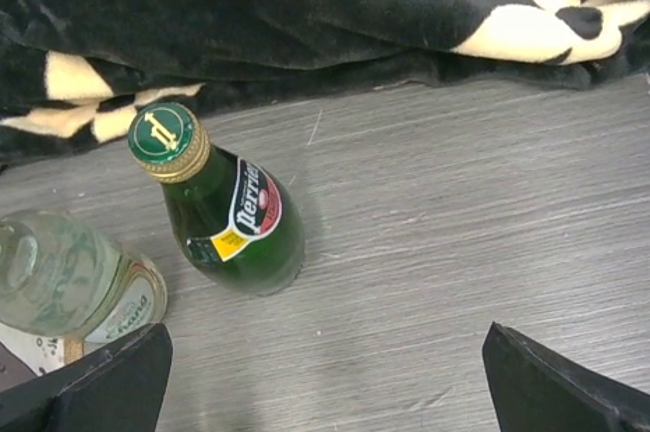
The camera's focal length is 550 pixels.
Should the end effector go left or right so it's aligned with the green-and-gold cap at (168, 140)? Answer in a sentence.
It's left for the green-and-gold cap at (168, 140).
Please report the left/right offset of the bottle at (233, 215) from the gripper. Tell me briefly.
About 1.7 inches to the left.
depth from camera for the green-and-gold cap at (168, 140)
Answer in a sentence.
I'd say 7.8 inches.
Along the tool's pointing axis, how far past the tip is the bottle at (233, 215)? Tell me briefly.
3.8 inches more.
